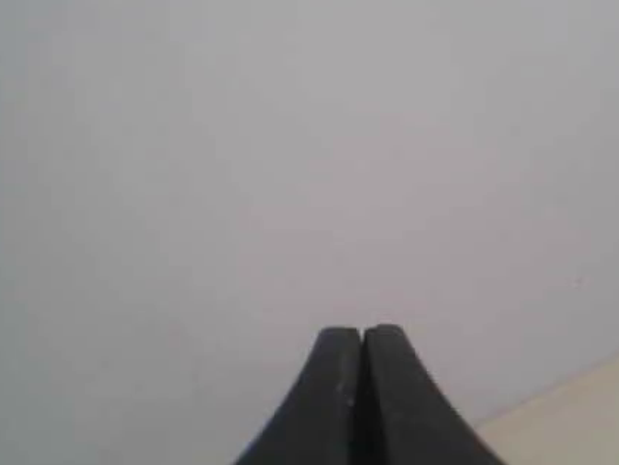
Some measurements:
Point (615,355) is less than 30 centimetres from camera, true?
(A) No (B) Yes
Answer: A
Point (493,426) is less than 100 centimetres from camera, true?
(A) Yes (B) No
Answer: A
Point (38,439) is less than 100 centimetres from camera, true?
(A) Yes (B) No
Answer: A
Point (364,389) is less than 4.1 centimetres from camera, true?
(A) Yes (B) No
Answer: B
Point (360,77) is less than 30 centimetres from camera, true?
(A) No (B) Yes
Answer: A
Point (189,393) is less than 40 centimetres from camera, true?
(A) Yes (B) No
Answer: B
